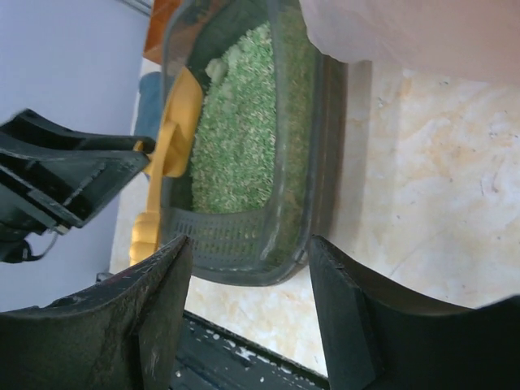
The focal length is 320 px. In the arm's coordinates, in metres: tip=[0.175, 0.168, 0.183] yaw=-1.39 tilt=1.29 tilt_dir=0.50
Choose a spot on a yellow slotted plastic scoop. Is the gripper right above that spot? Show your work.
Yellow slotted plastic scoop: pixel (168, 158)
Spot straight below the gripper: (406, 261)
Error right in the image ≈ -0.142 m
Error up in the image ≈ 0.091 m
Image right, in the arm's axes = (cos(yaw), sin(yaw)) = (cos(-1.39), sin(-1.39)) = (0.180, -0.984)
Image up, in the arm's axes = (-sin(yaw), cos(yaw)) = (0.984, 0.180)
Move = error right * image right + error up * image up = -0.142 * (0.180, -0.984) + 0.091 * (0.984, 0.180) = (0.064, 0.156) m
New position = tip + move = (0.175, 0.168) + (0.064, 0.156) = (0.239, 0.324) m
Length of the move = sqrt(0.064^2 + 0.156^2) = 0.169 m
Lined up (within 0.02 m)? 0.169 >= 0.02, so no
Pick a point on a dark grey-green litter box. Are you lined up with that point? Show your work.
Dark grey-green litter box: pixel (249, 248)
Spot straight below the gripper: (406, 261)
Error right in the image ≈ -0.112 m
Error up in the image ≈ 0.014 m
Image right, in the arm's axes = (cos(yaw), sin(yaw)) = (cos(-1.39), sin(-1.39)) = (0.180, -0.984)
Image up, in the arm's axes = (-sin(yaw), cos(yaw)) = (0.984, 0.180)
Move = error right * image right + error up * image up = -0.112 * (0.180, -0.984) + 0.014 * (0.984, 0.180) = (-0.006, 0.113) m
New position = tip + move = (0.175, 0.168) + (-0.006, 0.113) = (0.169, 0.281) m
Length of the move = sqrt((-0.006)^2 + 0.113^2) = 0.113 m
Lined up (within 0.02 m)? 0.113 >= 0.02, so no
